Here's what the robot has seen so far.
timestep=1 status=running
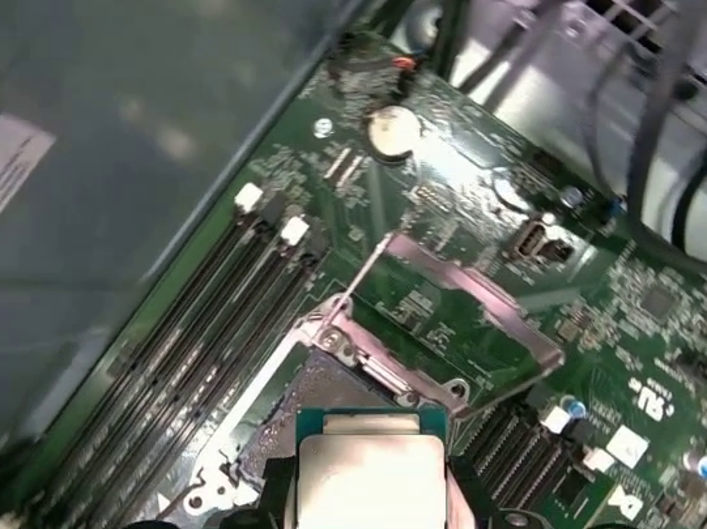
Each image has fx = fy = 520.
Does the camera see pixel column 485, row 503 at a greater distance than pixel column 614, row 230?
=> no
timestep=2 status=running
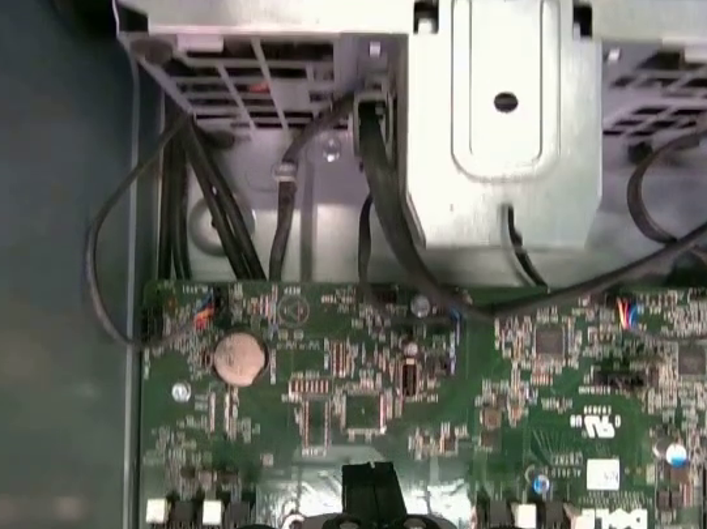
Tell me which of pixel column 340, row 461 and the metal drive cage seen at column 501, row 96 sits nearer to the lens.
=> metal drive cage seen at column 501, row 96
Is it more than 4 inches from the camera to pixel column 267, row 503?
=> yes
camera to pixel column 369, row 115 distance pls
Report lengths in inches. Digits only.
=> 5.9
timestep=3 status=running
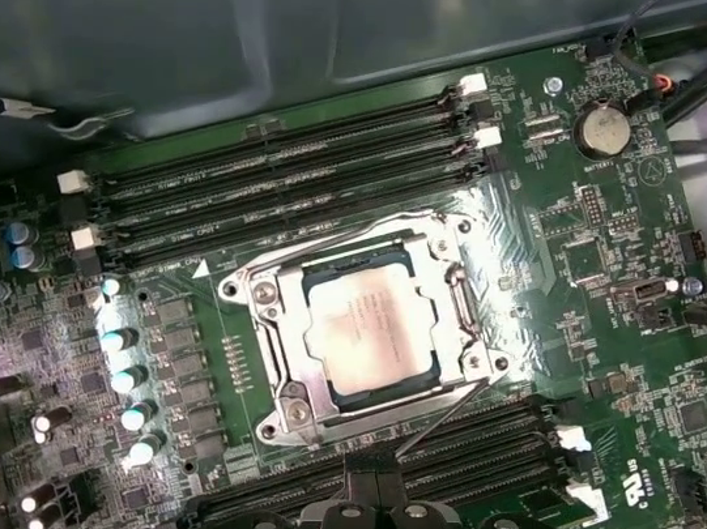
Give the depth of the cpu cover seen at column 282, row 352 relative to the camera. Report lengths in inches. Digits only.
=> 7.6
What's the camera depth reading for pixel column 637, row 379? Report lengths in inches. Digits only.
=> 8.4
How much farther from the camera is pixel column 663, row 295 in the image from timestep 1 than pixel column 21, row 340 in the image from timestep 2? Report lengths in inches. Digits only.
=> 2.9
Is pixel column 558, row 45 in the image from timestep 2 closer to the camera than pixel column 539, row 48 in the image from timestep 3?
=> yes
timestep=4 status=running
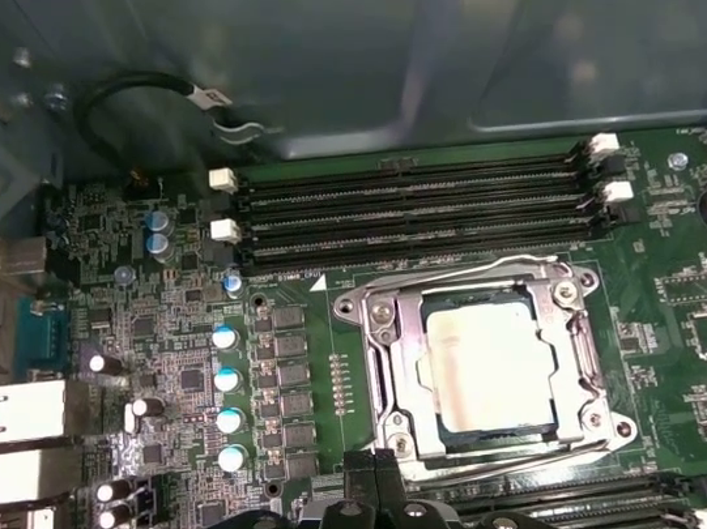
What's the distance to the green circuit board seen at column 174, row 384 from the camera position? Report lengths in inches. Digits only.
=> 7.2
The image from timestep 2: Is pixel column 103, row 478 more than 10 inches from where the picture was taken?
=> no
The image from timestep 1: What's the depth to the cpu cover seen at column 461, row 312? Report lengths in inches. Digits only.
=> 7.9
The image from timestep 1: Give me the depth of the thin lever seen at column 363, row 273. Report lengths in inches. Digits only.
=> 7.9
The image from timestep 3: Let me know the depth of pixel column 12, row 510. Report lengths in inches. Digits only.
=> 7.2
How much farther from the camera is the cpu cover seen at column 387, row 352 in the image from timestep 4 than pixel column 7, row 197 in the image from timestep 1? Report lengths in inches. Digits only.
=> 3.5
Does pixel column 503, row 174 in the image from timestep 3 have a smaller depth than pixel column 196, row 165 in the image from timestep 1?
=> no
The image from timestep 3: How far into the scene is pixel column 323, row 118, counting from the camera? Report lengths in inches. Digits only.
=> 8.0
